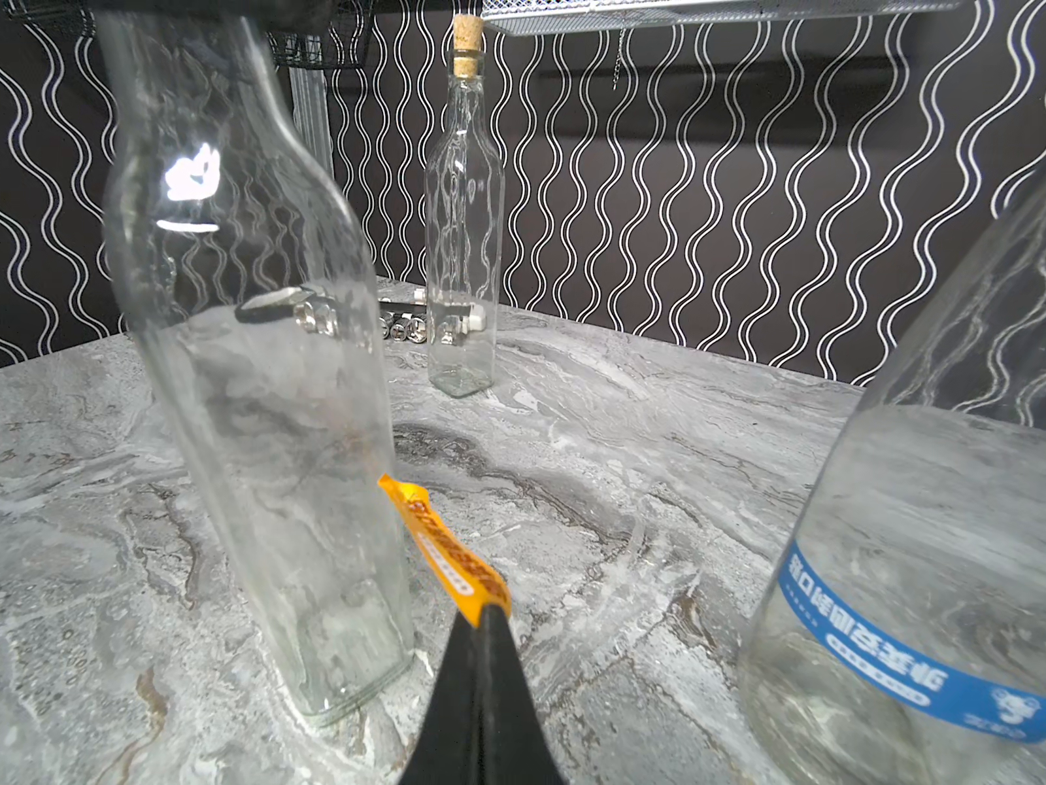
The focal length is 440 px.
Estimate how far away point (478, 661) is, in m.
0.077
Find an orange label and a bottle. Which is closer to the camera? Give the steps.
Orange label: at (472, 581), depth ≈ 10.1 cm
Bottle: at (464, 184), depth ≈ 34.3 cm
Depths: 10.1 < 34.3
Closer to the camera: orange label
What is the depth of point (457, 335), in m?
0.405
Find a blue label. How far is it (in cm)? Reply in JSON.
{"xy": [948, 693], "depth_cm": 12.7}
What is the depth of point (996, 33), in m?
0.379
